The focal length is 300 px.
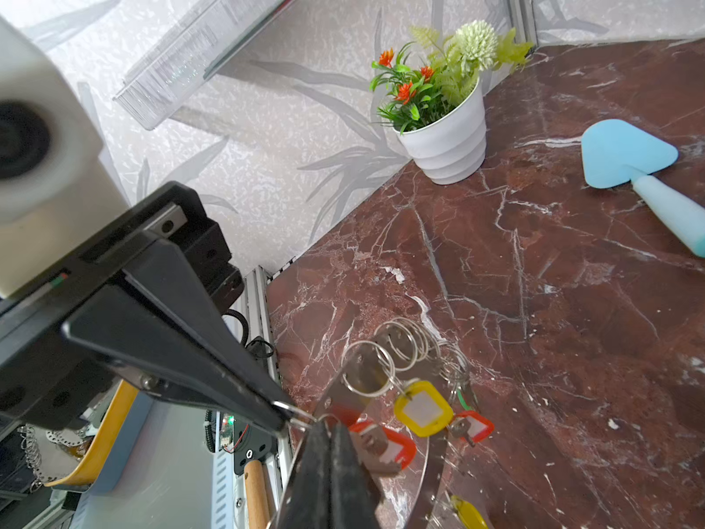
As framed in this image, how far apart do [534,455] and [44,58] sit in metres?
0.348

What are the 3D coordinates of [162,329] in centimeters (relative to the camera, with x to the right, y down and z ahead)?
(-6.7, 2.2, 9.9)

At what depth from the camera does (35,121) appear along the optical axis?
0.059 metres

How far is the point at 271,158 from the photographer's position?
1.987ft

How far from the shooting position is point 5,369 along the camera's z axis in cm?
8.1

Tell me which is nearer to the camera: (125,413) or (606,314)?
(606,314)

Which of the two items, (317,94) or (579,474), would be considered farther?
(317,94)

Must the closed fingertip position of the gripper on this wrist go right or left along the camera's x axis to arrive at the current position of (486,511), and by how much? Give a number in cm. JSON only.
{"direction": "right", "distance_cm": 11.8}

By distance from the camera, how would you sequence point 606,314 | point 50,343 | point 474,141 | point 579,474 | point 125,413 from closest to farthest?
point 50,343, point 579,474, point 606,314, point 474,141, point 125,413

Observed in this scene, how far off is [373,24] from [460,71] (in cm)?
23.6

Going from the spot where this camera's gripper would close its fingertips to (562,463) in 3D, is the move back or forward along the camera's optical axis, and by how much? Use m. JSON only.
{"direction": "forward", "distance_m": 0.155}

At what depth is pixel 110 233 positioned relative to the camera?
0.368ft

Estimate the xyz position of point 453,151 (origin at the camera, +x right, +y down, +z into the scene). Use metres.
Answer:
(0.145, -0.155, 0.453)

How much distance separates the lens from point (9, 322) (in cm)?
8.7

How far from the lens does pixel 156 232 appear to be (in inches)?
4.97

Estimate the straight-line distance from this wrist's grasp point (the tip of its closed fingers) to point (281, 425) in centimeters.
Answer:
1.7

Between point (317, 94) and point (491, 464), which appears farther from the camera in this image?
point (317, 94)

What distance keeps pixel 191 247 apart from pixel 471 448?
0.288 metres

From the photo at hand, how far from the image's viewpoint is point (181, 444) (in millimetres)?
483

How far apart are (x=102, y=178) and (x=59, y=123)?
0.043 metres

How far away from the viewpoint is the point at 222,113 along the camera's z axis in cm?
53.7

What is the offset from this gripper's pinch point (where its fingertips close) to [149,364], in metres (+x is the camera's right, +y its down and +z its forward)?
(-0.058, -0.020, 0.001)

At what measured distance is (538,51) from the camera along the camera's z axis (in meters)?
0.603

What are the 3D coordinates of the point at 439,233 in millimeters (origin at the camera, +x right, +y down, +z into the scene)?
(127, -43, 461)

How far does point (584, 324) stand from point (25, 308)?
386 millimetres

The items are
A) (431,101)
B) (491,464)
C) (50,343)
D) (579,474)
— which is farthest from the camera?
(431,101)

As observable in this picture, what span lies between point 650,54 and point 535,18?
248mm
